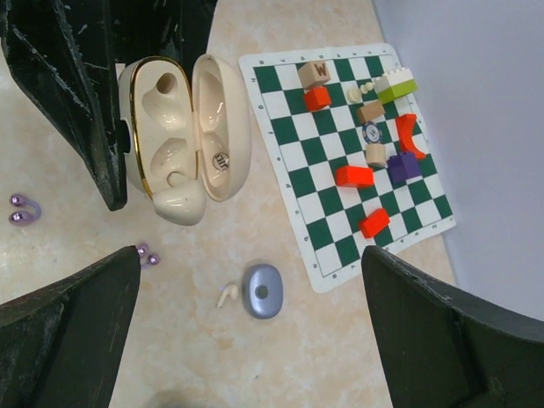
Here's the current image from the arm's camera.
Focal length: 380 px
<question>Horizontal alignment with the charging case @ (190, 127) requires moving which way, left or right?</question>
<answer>left</answer>
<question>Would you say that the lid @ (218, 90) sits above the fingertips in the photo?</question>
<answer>yes</answer>
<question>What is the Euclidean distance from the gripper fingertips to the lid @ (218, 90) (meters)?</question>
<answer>0.063 meters</answer>
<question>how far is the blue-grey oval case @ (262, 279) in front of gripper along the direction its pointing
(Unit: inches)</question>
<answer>5.3 inches</answer>
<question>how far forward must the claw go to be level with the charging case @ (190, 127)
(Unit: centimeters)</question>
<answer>3.2 centimeters</answer>
